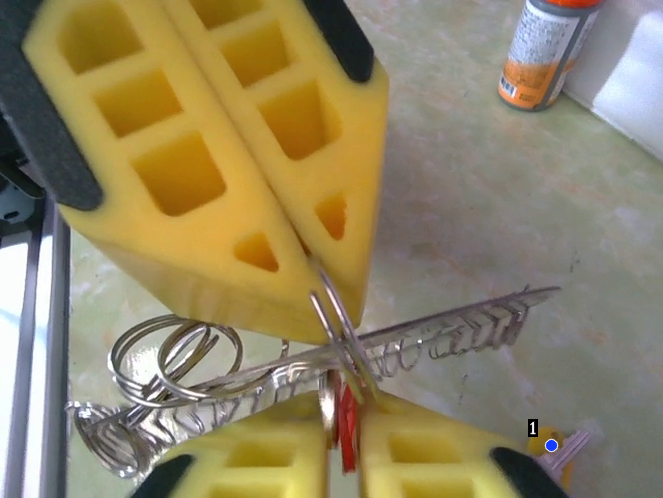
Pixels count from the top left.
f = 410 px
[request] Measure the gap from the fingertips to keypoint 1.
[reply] Estimated at 180 mm.
